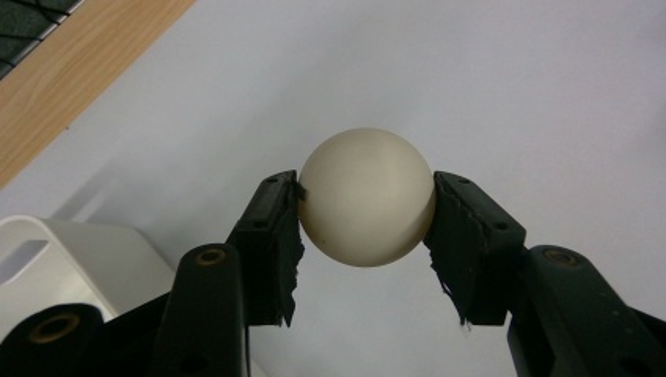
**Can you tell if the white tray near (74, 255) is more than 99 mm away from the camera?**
Yes

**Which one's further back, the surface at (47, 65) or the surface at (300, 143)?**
The surface at (47, 65) is the farther one.

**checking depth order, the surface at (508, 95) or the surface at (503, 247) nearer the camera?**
The surface at (503, 247) is nearer the lens.

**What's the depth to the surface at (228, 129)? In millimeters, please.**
It's roughly 278 mm from the lens.

